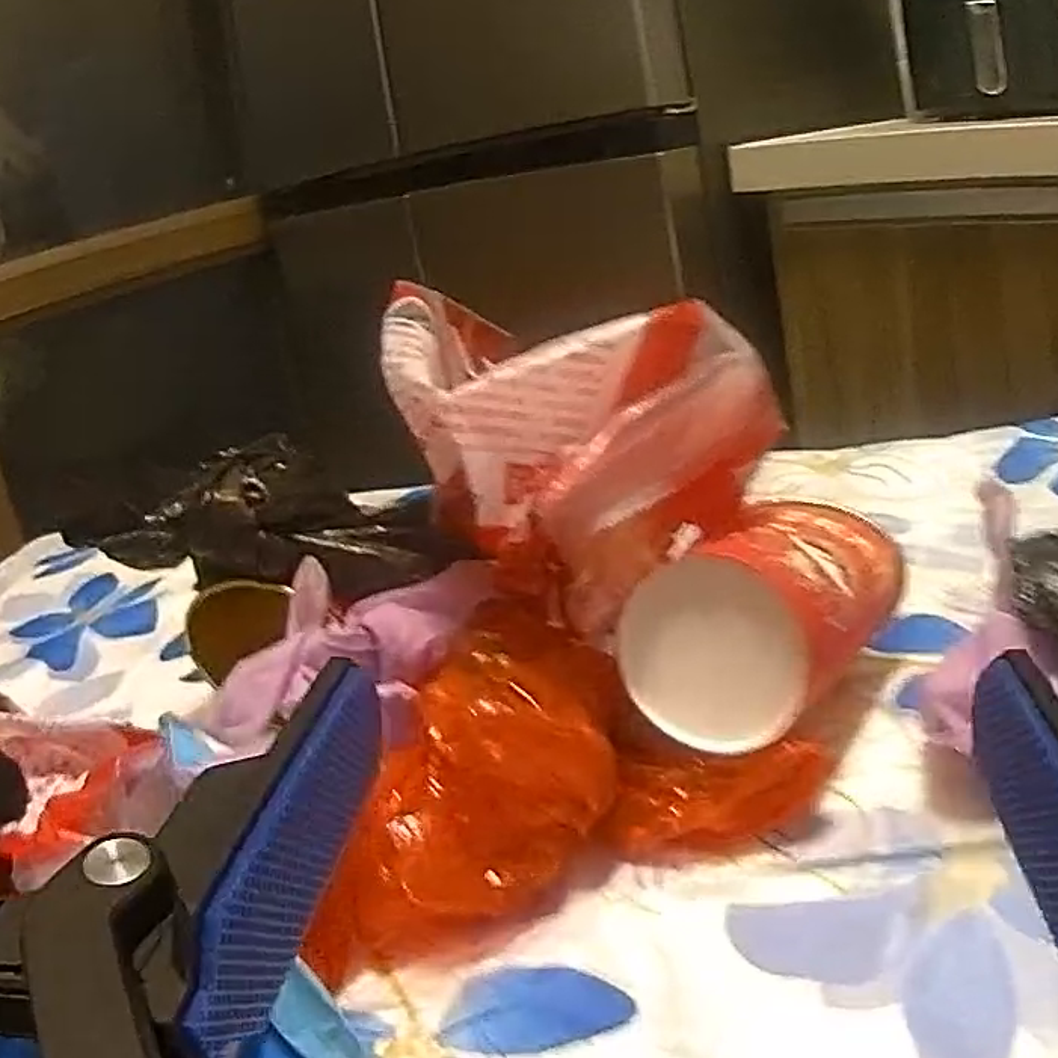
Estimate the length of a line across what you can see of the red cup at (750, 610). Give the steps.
True size ≈ 5.1 cm
Edge pixels: (690, 550), (829, 689)
Size in the image = √((829 - 690)² + (689 - 550)²) = 197 px
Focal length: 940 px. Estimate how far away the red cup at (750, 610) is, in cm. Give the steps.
Distance from the camera = focal length × true size / size in the image = 940 × 5.1 / 197 = 24.3 cm
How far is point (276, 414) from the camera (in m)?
1.365
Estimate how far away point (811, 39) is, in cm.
108.8
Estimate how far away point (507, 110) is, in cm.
92.3
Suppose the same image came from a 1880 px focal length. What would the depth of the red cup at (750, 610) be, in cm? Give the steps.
Distance from the camera = focal length × true size / size in the image = 1880 × 5.1 / 197 = 48.7 cm
